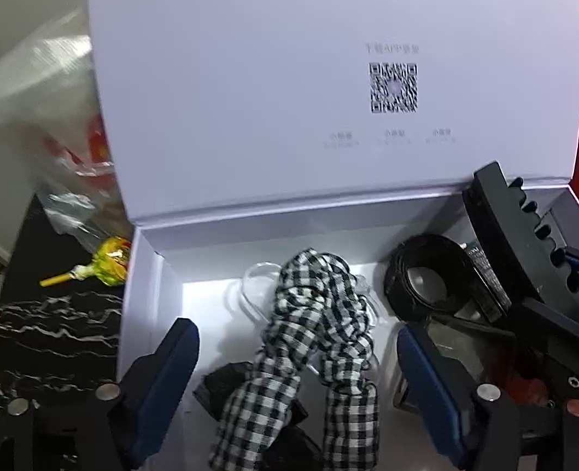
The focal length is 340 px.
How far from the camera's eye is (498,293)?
143mm

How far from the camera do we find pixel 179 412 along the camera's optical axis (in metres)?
0.14

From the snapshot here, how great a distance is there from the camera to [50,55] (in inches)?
3.74

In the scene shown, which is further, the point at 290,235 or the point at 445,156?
the point at 290,235

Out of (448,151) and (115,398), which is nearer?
(115,398)

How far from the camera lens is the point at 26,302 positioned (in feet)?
0.60

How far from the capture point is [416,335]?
0.10 m

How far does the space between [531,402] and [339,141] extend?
5.47 inches

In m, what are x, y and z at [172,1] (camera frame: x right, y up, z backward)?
(-0.042, 0.083, -0.093)

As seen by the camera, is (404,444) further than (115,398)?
Yes

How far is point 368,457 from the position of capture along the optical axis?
0.10 metres

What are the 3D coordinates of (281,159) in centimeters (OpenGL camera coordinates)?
(-0.3, 2.9, -12.5)

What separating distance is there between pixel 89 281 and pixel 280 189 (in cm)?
14.6

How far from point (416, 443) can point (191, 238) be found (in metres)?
0.14

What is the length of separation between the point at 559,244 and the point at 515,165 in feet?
0.21

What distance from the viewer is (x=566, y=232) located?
139 millimetres

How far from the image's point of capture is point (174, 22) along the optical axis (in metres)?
0.10

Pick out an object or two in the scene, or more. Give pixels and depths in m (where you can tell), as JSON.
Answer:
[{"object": "black ring", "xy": [428, 280]}, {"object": "clip", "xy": [531, 248], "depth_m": 0.100}, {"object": "white box", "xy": [155, 303], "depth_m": 0.139}, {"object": "plastic bag", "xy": [44, 104], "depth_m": 0.104}, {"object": "yellow lollipop", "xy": [105, 259], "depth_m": 0.169}, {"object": "black-and-white checked scrunchie", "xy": [352, 362], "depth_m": 0.113}]
